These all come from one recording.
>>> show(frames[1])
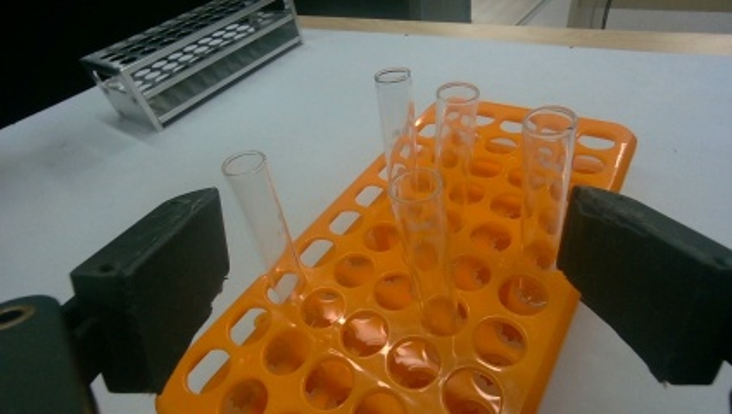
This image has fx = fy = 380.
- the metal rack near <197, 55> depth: 0.44 meters
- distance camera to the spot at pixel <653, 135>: 0.27 meters
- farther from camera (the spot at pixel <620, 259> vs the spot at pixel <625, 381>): The spot at pixel <625, 381>
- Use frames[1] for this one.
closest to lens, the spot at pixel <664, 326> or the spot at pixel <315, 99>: The spot at pixel <664, 326>
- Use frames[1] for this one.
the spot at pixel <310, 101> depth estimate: 0.40 meters
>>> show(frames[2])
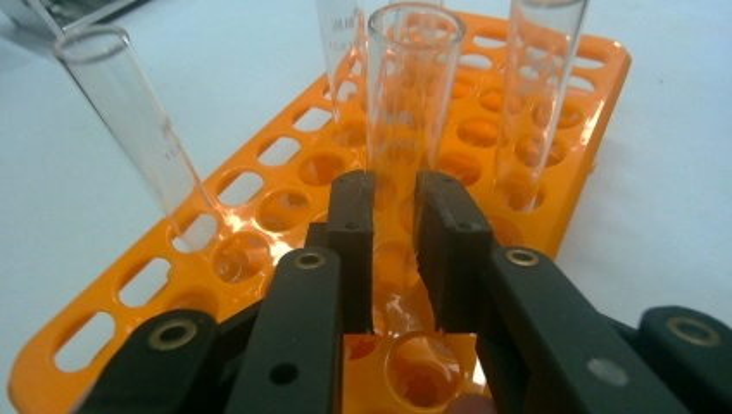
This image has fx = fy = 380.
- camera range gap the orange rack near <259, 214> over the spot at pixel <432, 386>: 0.03 meters
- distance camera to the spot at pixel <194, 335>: 0.06 meters
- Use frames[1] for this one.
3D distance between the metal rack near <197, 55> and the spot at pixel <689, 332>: 0.49 meters
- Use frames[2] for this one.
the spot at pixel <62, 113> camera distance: 0.27 meters
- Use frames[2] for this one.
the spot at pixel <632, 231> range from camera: 0.17 meters
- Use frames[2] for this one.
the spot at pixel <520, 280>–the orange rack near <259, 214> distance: 0.09 meters
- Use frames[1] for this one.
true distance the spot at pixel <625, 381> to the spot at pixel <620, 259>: 0.13 meters
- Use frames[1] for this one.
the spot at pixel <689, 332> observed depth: 0.06 meters
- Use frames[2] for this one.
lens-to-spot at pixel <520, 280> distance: 0.07 meters
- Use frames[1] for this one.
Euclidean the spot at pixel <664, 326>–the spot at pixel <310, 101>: 0.38 meters
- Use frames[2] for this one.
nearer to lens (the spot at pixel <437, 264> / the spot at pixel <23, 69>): The spot at pixel <437, 264>
